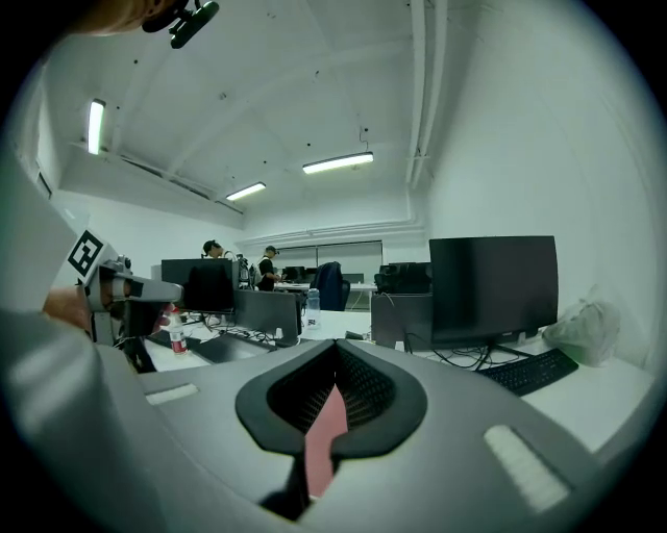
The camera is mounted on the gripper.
**Question:** What's the straight distance from the point at x=435, y=316 over to the point at x=304, y=318? Give it in meters.
**Answer:** Around 0.90 meters, point to point.

**Question:** How far does the point at x=298, y=147 lie from the point of view of this shot? Give it in meters.
**Answer:** Approximately 2.56 meters.

**Question:** How far is the point at x=393, y=142 to the point at x=300, y=183? Give it in meters.
**Answer:** About 2.37 meters, straight-line.

**Question:** Distance between the point at x=396, y=302 and the point at x=326, y=151 please
Give it in meters.
**Answer:** It comes to 3.17 meters.

